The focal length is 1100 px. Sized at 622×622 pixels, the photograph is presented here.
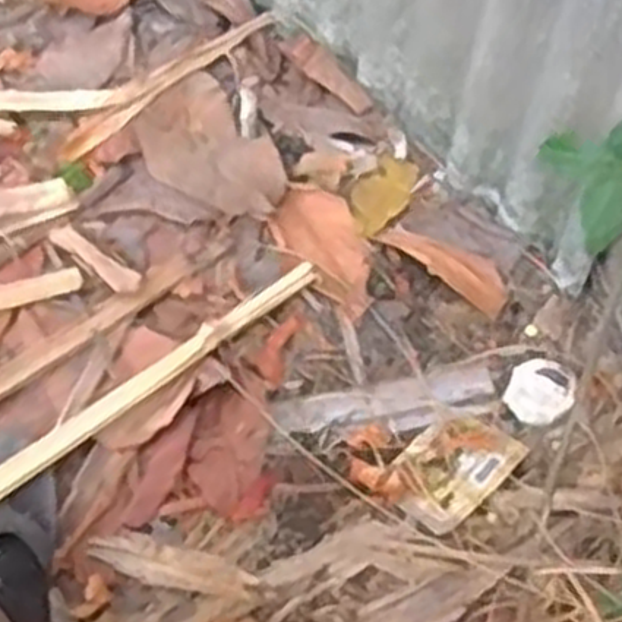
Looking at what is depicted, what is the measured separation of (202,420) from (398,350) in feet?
0.609

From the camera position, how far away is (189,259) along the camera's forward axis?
99.9 centimetres

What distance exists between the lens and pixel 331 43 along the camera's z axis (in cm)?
113.0

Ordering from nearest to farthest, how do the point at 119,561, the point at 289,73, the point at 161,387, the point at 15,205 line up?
the point at 119,561 → the point at 161,387 → the point at 15,205 → the point at 289,73

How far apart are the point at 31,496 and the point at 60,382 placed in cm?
12.7

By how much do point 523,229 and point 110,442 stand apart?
0.418m

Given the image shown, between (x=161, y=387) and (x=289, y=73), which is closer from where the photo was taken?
(x=161, y=387)

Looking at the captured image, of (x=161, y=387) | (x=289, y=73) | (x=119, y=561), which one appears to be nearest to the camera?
(x=119, y=561)

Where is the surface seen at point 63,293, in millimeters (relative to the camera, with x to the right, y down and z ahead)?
(-223, -16, 987)

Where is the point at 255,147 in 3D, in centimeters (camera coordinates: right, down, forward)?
(-5.2, -15.4, 103.9)

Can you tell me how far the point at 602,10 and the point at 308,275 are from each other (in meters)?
0.322

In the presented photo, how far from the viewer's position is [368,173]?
1042mm

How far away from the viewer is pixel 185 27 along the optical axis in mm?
1212

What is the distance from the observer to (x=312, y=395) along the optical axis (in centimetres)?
93.5

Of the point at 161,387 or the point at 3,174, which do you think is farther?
the point at 3,174

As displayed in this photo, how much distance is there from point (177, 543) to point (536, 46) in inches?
19.31

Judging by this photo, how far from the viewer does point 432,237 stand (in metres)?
1.006

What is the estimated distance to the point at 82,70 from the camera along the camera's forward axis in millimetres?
1187

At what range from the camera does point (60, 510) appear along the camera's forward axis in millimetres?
881

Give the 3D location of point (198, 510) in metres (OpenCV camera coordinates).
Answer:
(-0.089, 0.157, 0.863)

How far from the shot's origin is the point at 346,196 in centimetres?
102.5

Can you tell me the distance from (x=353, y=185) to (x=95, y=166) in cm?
25.7

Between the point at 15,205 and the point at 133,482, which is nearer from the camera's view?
the point at 133,482
